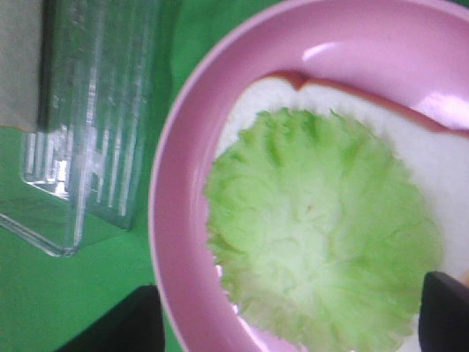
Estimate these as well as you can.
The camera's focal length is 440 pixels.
Operator: gripper aperture needed for the lettuce?
(1) 11cm
(2) 5cm
Robot: 1
